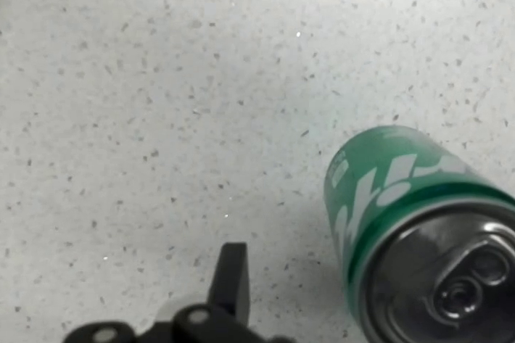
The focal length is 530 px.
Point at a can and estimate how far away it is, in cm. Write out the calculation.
Pixel: (448, 259)
Opposite edges: (370, 342), (486, 180)
Size in pixels = √((486 - 370)² + (342 - 180)²) = 199 px
Physical size ≈ 5.6 cm
Distance = focal length × physical size / size in pixels = 530 × 5.6 / 199 = 14.9 cm
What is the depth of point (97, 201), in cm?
23.1
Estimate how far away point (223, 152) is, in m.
0.23
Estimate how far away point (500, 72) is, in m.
0.23
